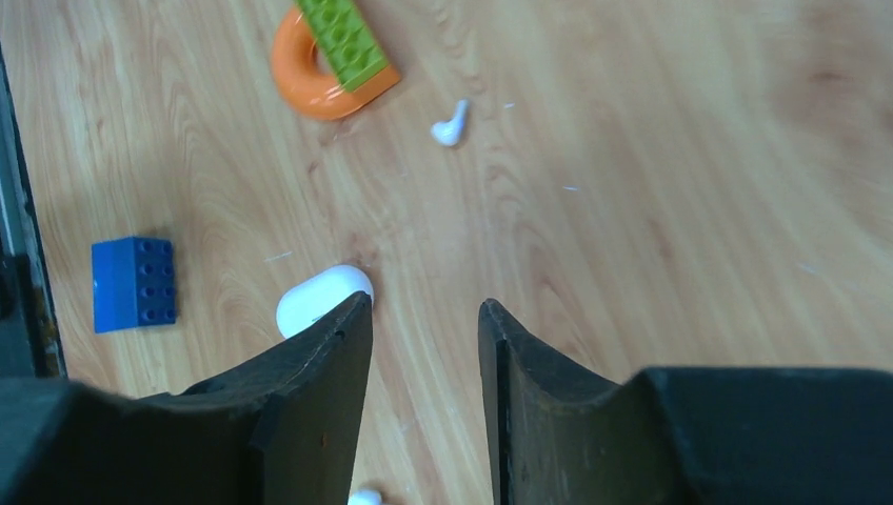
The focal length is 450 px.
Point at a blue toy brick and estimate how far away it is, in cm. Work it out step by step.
Location: (135, 289)
Edges: (131, 237), (135, 326)
Span in the image = sqrt((135 - 131)^2 + (326 - 237)^2) = 89 px
True span: about 6.2 cm
Distance = focal length * true span / span in the image = 450 * 6.2 / 89 = 31.3 cm
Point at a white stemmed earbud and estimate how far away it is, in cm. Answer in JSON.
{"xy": [448, 128], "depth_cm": 27.9}
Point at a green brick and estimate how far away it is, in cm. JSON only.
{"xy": [345, 41], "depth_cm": 28.0}
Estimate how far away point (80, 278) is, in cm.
36.5
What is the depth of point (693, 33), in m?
0.255
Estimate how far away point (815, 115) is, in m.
0.235
